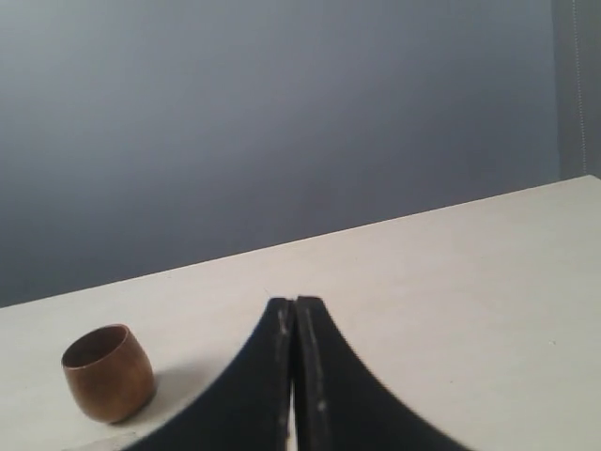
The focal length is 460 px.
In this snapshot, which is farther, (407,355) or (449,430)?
(407,355)

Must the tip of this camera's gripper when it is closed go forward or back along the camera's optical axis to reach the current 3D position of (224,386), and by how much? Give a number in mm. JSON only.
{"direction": "back", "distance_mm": 44}

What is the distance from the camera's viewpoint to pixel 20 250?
96.7cm

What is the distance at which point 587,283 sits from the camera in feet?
1.539

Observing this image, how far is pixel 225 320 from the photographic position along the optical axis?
57.3 cm

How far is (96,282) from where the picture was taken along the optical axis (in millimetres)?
998

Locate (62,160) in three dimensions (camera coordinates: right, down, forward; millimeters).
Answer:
(-454, -89, 896)

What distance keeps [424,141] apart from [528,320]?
0.529m

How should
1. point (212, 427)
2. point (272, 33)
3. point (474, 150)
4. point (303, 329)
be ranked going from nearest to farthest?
point (212, 427), point (303, 329), point (272, 33), point (474, 150)

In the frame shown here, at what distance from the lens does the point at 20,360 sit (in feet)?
2.028

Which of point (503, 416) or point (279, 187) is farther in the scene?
point (279, 187)

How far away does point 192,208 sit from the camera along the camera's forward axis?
940 millimetres

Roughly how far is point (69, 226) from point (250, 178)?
1.256ft

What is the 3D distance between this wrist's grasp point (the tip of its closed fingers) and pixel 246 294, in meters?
0.510

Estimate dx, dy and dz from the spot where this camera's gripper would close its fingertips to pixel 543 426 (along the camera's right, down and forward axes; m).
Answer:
(0.179, 0.129, 0.222)

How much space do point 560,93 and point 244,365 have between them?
0.991 m

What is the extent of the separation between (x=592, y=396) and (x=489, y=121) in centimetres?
65.2

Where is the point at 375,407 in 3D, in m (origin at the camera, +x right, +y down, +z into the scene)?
(0.011, 0.030, 0.070)

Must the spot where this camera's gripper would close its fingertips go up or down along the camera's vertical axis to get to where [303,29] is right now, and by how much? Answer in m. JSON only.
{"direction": "up", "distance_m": 0.347}

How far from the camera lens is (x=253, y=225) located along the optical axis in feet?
3.153

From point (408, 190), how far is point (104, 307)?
604mm

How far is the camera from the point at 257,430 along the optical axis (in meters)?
0.063

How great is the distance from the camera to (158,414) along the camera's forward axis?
0.456 metres

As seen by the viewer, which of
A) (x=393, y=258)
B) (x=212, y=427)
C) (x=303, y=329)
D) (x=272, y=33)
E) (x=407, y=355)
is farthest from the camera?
(x=272, y=33)

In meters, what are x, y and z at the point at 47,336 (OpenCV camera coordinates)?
(-0.352, 0.182, 0.654)

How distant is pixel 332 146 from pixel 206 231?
315 millimetres

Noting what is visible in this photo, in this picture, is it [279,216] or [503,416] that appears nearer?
[503,416]
